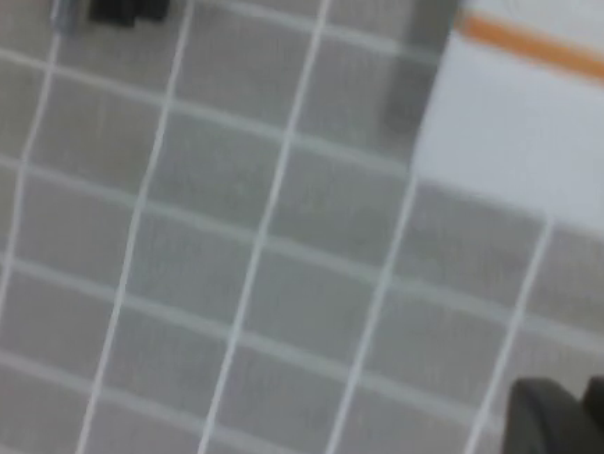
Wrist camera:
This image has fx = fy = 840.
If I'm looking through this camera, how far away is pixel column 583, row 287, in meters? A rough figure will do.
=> Roughly 0.30 meters
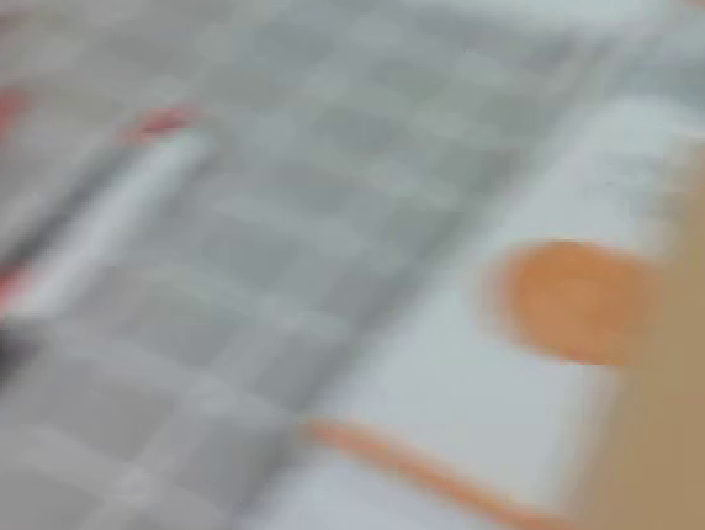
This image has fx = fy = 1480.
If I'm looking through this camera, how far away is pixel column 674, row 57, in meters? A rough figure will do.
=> Roughly 0.52 meters
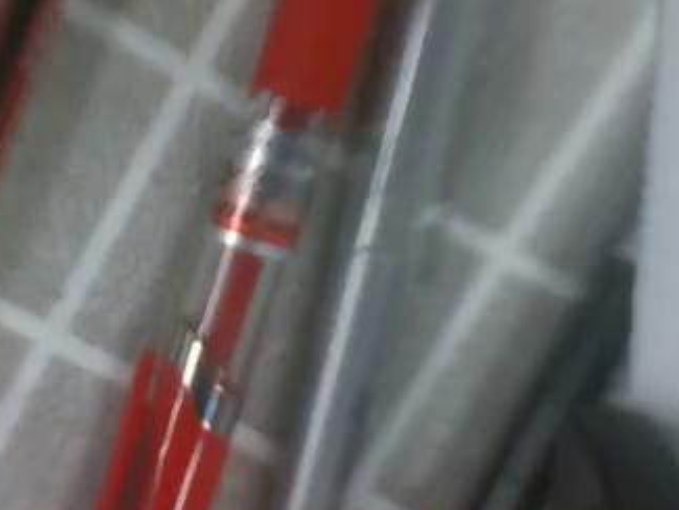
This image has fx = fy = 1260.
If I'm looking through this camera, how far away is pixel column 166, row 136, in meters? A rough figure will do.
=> Roughly 0.18 meters
